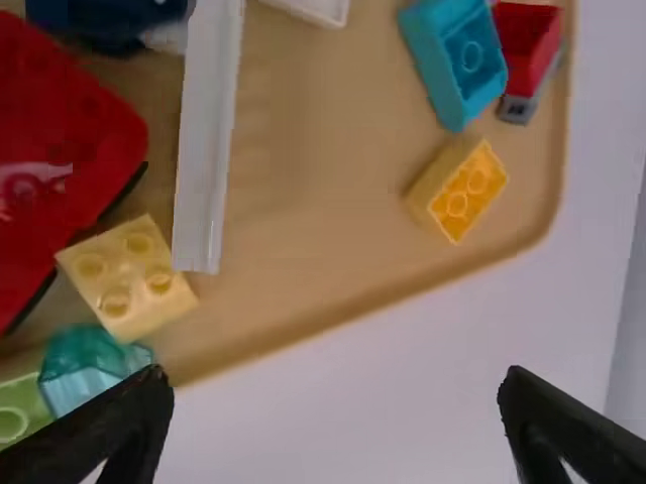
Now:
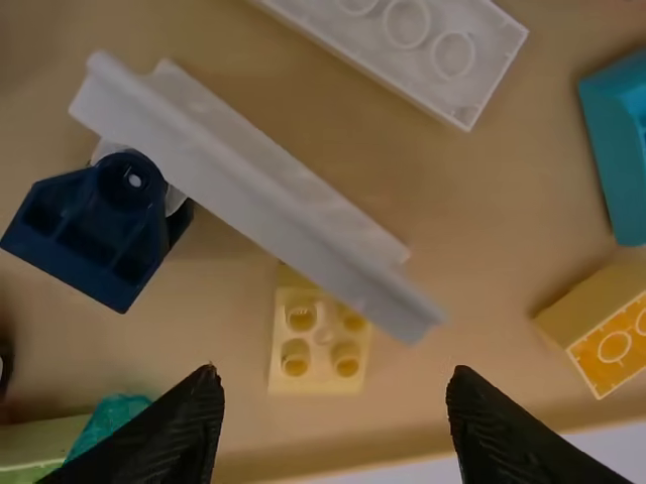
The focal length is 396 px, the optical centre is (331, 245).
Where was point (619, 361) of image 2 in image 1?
[463, 216]
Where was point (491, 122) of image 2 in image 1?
[343, 44]
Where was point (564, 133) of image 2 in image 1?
[396, 52]
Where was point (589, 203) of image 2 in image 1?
[423, 105]
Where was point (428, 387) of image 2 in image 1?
[337, 268]
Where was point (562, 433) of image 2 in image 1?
[440, 291]
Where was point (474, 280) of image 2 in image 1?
[355, 173]
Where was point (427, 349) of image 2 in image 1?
[330, 235]
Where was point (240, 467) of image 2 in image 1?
[193, 371]
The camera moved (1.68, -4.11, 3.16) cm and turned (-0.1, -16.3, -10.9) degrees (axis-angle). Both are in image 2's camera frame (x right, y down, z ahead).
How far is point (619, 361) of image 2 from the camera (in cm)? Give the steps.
Match in image 1: (463, 216)
Lens distortion: small
With the camera's turn undone = (463, 216) rotated by (0.1, 16.3, 10.9) degrees = (609, 252)
Shift in y = 252 - 361 = -109 px
Pixels from centre = 252 - 245 = 7 px
Depth = (focal length × move down - pixels from centre × move ahead) / shift = (396 × (-4.11) - 7 × 3.16) / (-109) = (-1627.56 - 22.12) / (-109) = -1649.68 / (-109) = 15.1 cm
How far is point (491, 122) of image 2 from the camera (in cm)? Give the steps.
Match in image 1: (343, 44)
Lens distortion: small
With the camera's turn undone = (343, 44) rotated by (0.1, 16.3, 10.9) degrees = (501, 47)
Shift in y = 47 - 122 = -75 px
Pixels from centre = 47 - 245 = -198 px
Depth = (focal length × move down - pixels from centre × move ahead) / shift = (396 × (-4.11) - (-198) × 3.16) / (-75) = (-1627.56 - (-625.68)) / (-75) = -1001.88 / (-75) = 13.4 cm
